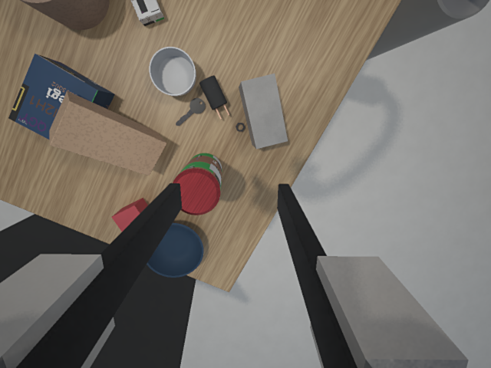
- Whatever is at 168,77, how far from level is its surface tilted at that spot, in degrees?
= 0
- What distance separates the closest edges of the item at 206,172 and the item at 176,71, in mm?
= 84
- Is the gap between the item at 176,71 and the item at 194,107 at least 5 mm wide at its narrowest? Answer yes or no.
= yes
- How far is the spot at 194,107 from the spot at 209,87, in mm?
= 43
